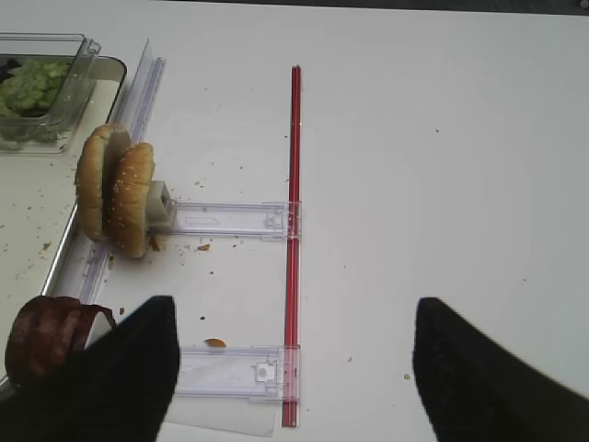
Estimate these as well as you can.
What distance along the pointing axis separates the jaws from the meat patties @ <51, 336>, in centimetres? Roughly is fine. Roughly 13 centimetres
